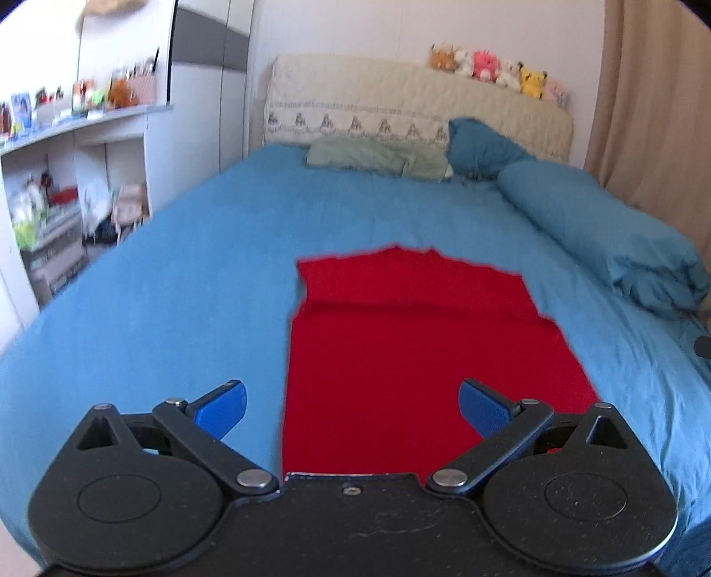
<question>Which is nearer in depth, the red garment at (413,355) or pixel (470,191)?
A. the red garment at (413,355)
B. pixel (470,191)</question>
<answer>A</answer>
<question>Which is nearer in depth, pixel (284,33) or pixel (127,287)?
A. pixel (127,287)
B. pixel (284,33)</question>
<answer>A</answer>
<question>Which is nearer in depth, pixel (527,108) or pixel (413,223)?
A. pixel (413,223)
B. pixel (527,108)</question>
<answer>A</answer>
<question>Which is nearer in depth, pixel (459,224) or pixel (361,128)?
A. pixel (361,128)
B. pixel (459,224)</question>
<answer>B</answer>
<question>Pixel (284,33) and the red garment at (413,355): distance?
A. 158.4 inches
B. 111.5 inches
C. 224.9 inches
D. 78.5 inches</question>
<answer>D</answer>
<question>Give me the direct distance from pixel (470,191) to pixel (459,224).
A. 20.3 inches
B. 10.9 inches</question>
<answer>A</answer>
